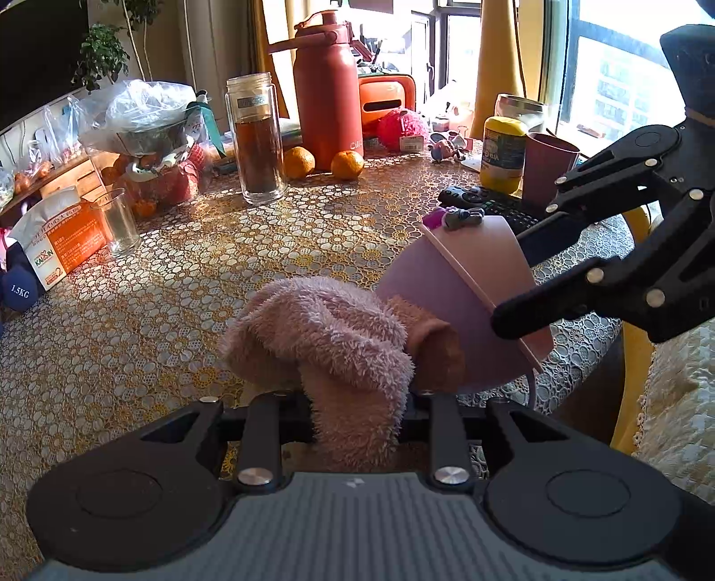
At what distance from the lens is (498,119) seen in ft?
1.242

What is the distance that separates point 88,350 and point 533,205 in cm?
54.9

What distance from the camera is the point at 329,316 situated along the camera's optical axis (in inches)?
4.72

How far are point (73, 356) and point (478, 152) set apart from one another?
73.1cm

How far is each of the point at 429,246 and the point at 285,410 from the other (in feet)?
0.330

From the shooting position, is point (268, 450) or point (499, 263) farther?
point (499, 263)

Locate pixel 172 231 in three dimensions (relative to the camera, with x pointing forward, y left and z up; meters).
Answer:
(0.404, 0.249, 0.090)

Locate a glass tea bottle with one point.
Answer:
(259,139)

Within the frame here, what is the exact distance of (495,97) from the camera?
81.5 cm

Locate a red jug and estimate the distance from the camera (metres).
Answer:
(329,90), 0.434 metres

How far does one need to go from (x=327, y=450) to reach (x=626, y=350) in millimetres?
830

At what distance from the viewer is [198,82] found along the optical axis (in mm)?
1338

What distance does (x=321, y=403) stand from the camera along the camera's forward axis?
0.348ft

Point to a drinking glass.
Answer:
(119, 221)

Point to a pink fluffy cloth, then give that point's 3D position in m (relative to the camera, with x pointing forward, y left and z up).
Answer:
(326, 331), at (0.112, 0.009, -0.011)

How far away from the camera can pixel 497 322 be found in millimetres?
136

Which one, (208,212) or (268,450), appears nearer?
(268,450)

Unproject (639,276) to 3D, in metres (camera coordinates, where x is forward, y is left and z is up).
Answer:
(0.087, -0.103, 0.008)

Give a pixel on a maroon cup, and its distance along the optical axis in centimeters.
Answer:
(548, 170), 35.5 centimeters

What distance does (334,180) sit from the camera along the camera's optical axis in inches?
19.44

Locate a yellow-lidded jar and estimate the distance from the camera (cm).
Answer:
[503,152], 38.9 cm

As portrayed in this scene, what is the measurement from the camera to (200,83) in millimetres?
1343

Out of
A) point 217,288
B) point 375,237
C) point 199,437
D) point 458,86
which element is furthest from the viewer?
point 458,86
